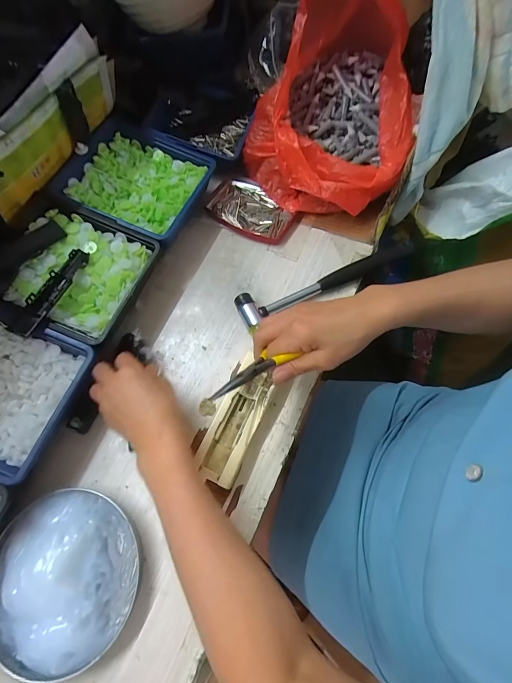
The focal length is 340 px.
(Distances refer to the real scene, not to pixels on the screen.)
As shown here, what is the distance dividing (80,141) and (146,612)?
0.532m

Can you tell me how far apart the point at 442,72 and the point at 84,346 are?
0.484 metres

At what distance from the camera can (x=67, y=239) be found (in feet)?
1.342

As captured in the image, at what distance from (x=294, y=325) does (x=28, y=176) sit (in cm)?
36.1

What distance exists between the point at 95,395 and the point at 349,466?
1.054ft

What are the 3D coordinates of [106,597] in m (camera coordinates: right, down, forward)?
(-0.138, 0.237, 0.316)

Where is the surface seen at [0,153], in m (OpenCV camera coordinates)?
(-0.260, -0.192, 0.349)

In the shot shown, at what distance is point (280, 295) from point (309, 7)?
0.324 m

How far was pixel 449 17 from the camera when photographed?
0.349m

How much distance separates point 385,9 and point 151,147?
0.314 meters

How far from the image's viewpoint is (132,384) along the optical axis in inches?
12.38

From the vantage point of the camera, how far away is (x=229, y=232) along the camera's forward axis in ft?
1.557

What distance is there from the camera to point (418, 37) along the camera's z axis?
479mm

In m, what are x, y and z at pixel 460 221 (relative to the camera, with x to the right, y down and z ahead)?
(0.274, -0.160, 0.459)

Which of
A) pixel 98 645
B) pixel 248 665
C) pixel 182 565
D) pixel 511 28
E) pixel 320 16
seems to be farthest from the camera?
pixel 320 16

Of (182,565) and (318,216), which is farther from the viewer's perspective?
(318,216)

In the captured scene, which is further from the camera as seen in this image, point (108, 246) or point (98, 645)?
point (108, 246)

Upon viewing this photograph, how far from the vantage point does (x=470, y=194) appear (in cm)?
43.4

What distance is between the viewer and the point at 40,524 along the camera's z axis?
1.085 ft

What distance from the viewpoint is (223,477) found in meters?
0.334

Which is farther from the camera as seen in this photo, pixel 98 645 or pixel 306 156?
pixel 306 156

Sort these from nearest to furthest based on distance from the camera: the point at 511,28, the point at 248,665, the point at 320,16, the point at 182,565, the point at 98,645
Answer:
the point at 248,665, the point at 182,565, the point at 98,645, the point at 511,28, the point at 320,16

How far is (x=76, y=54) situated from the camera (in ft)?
1.189
